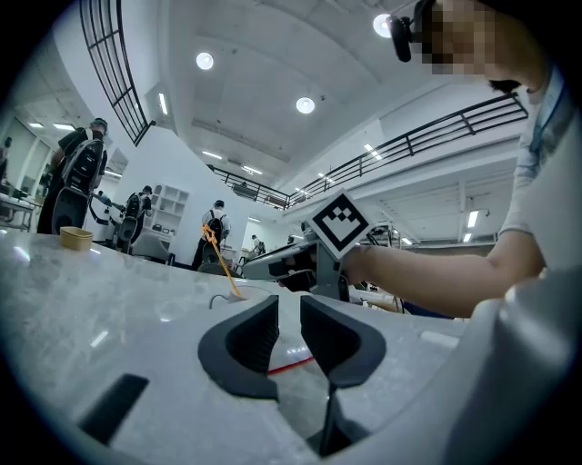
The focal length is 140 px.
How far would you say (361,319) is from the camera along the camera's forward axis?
0.204 feet

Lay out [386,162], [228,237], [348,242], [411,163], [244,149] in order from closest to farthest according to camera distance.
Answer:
[348,242], [411,163], [386,162], [228,237], [244,149]

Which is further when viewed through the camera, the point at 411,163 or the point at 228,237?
the point at 228,237

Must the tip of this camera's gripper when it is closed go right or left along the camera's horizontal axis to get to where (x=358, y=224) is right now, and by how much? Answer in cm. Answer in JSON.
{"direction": "right", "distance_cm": 7.3}

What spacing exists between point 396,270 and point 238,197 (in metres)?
4.226

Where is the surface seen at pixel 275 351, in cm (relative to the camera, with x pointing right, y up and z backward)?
(-2.7, -21.5, -19.1)

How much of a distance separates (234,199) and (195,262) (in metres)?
2.118

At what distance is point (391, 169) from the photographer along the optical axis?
7.626 feet

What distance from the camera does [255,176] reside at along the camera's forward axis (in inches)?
257.77

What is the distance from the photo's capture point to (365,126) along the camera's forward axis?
333.6 cm

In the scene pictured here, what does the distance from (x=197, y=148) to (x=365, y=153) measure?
23.013 ft

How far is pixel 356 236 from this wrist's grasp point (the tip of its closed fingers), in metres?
0.093

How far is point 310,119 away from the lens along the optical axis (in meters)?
3.850

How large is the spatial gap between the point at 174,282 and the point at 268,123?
5574 mm

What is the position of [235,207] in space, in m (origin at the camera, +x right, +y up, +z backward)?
(-1.595, 0.614, -3.768)

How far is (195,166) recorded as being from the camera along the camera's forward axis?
3.085 m

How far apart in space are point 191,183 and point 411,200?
5574mm

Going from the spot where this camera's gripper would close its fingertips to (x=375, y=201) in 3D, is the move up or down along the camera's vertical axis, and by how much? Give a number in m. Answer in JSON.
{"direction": "up", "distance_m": 0.749}

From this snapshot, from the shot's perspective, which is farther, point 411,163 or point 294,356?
point 411,163

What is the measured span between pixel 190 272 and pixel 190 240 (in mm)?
3184

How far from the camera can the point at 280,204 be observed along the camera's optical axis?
612.5 centimetres

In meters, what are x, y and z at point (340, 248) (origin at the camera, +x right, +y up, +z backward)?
(0.057, -0.023, -0.154)

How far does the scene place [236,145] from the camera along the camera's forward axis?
5244 mm

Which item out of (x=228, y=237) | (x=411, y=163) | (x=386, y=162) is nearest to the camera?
(x=411, y=163)

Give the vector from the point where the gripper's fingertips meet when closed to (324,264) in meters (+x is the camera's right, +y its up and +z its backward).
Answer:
(0.031, 0.010, -0.049)

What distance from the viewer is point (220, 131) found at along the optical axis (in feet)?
15.064

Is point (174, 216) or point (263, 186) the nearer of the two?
point (174, 216)
